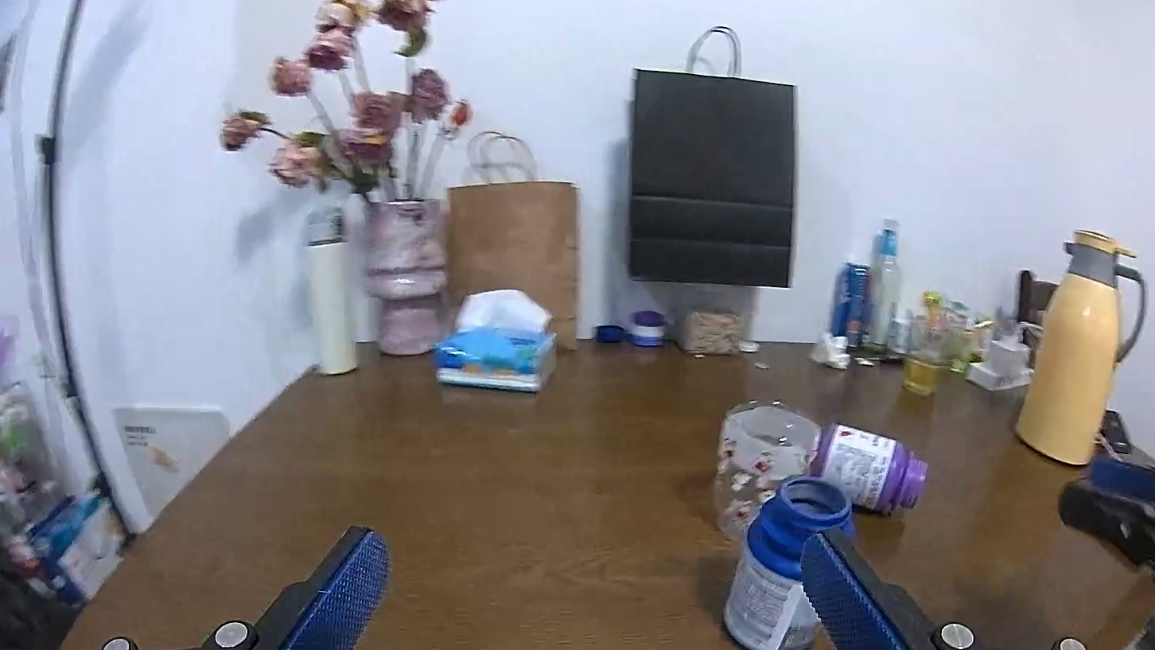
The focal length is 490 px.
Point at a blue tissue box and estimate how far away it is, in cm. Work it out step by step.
Pixel: (484, 358)
Edge pixels: (492, 388), (497, 330)
Size in pixels = √((497 − 492)² + (388 − 330)²) = 58 px
Real size ≈ 7.1 cm
Distance = focal length × real size ÷ size in pixels = 490 × 7.1 ÷ 58 = 60.0 cm
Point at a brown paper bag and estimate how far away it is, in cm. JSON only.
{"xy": [510, 235], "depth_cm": 72.2}
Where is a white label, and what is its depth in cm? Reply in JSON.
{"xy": [771, 616], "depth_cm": 23.1}
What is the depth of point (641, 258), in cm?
69.6
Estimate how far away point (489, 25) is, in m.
0.63
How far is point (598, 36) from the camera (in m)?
0.65
